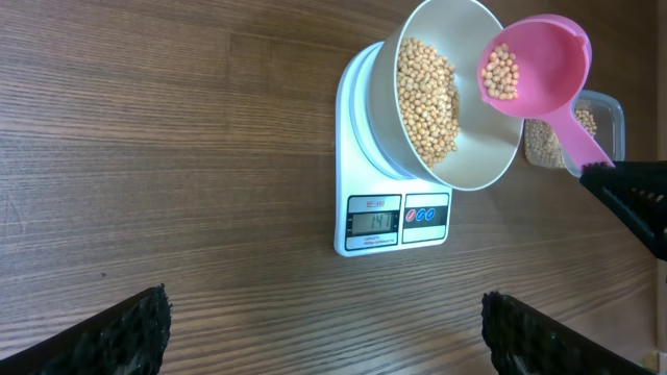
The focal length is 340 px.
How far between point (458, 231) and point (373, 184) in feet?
0.532

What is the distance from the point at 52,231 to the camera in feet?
0.754

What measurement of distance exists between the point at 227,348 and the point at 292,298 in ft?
0.226

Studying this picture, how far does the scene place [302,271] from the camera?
12.71 inches

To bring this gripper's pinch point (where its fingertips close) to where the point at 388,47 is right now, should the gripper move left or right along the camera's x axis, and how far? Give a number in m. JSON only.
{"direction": "right", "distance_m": 0.042}

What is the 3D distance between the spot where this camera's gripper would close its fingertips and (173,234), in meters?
0.214

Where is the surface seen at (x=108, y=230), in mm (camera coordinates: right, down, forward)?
(-165, 31, 246)

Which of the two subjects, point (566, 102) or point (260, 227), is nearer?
point (566, 102)

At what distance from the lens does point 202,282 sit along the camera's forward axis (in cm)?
27.9

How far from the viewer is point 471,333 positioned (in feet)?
1.462

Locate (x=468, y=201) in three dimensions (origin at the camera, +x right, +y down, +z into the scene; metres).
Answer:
(0.174, 0.017, 0.439)

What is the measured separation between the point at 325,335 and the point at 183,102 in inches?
9.92

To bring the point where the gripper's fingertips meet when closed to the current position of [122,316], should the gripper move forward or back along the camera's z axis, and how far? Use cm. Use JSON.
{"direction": "back", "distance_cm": 2.0}

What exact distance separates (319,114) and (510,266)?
1.184ft

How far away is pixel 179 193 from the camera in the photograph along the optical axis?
269 millimetres

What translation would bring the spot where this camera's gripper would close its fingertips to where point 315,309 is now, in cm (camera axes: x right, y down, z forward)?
(-1.8, 8.5, 23.5)

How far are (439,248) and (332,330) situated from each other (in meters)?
0.164

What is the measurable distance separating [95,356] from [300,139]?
0.876ft

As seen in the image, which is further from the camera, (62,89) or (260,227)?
(260,227)

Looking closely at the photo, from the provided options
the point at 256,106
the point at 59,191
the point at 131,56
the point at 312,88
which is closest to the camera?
the point at 59,191

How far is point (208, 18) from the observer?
10.99 inches

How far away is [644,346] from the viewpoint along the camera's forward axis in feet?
2.370

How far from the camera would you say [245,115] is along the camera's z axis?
0.295m

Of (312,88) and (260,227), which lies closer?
(260,227)

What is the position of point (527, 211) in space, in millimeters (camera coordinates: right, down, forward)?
(291, 35, 506)

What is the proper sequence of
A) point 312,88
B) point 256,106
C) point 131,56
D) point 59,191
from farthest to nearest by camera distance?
1. point 312,88
2. point 256,106
3. point 131,56
4. point 59,191

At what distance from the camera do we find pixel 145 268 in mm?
258
